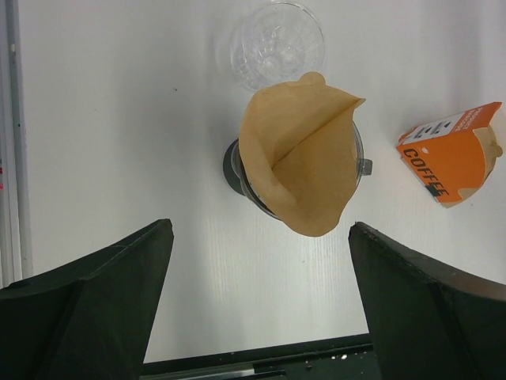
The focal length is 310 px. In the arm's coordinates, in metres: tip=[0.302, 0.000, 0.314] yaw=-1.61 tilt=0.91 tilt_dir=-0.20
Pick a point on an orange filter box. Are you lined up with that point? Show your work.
Orange filter box: at (451, 152)
Where the gripper would land if lowered vertically: (218, 209)
Error right in the picture: about 0.305 m
Error up in the picture: about 0.077 m
Picture right, in the arm's axes = (cos(yaw), sin(yaw)) = (cos(-1.61), sin(-1.61)) = (-0.039, -0.999)
Picture up, in the arm's axes = (-sin(yaw), cos(yaw)) = (0.999, -0.039)
Move = error right * picture right + error up * picture up = 0.305 * (-0.039, -0.999) + 0.077 * (0.999, -0.039) = (0.065, -0.308) m
Goal = tip + move = (0.302, 0.000) + (0.065, -0.308) = (0.367, -0.308) m
Distance to move = sqrt(0.065^2 + (-0.308)^2) = 0.315 m
Lined up (within 0.02 m)? 0.315 >= 0.02, so no
